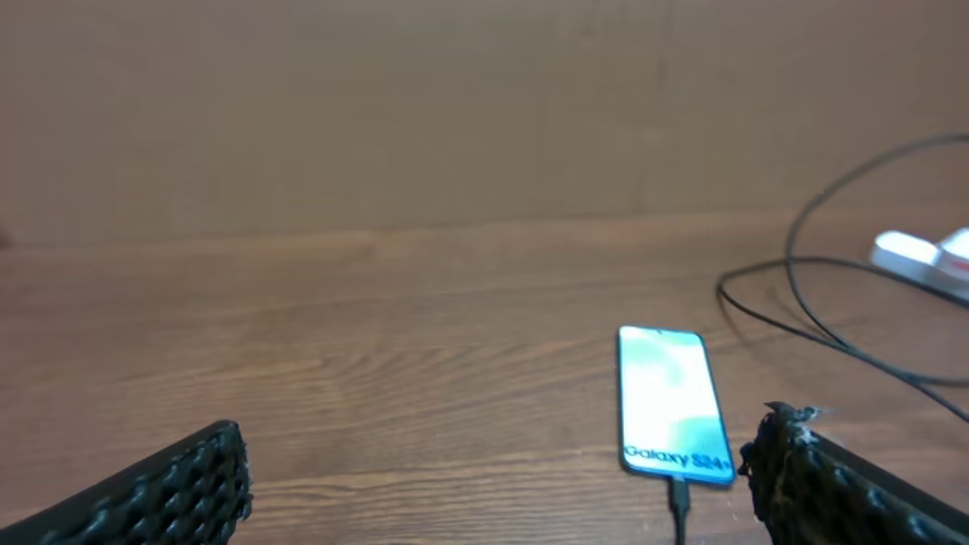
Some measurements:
- the phone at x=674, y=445 left-right offset relative to the gripper: 5.3 inches right
- the phone ahead of fingertips along the gripper's axis: 7.5 inches
